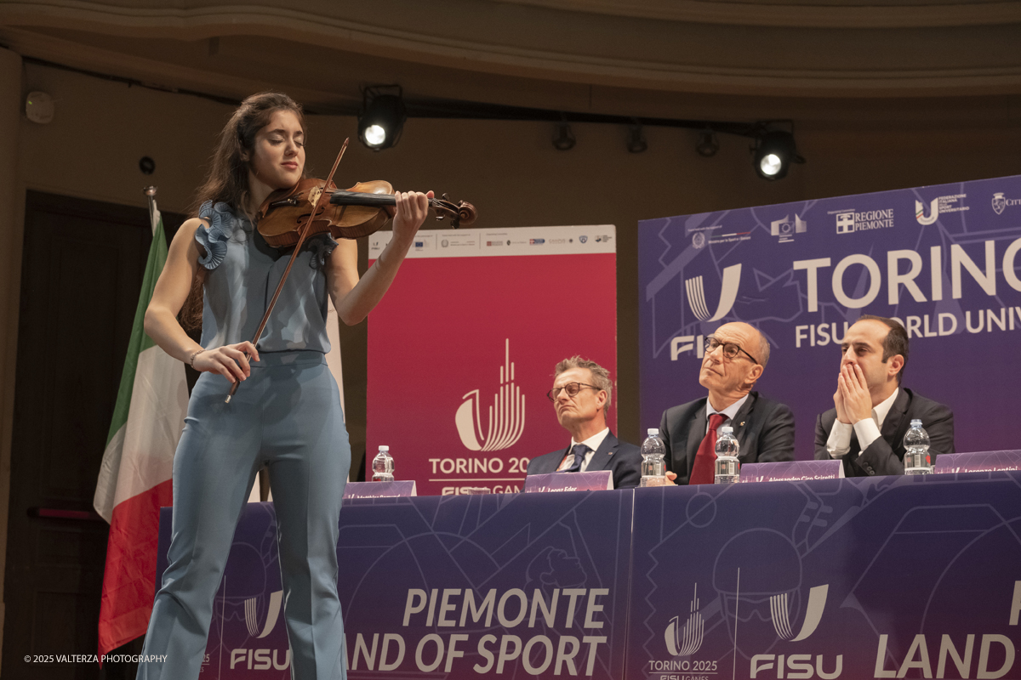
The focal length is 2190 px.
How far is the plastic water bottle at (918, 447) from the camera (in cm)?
547.7
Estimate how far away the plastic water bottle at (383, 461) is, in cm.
730.9
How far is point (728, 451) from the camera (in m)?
5.687
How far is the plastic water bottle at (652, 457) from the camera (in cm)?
616.4
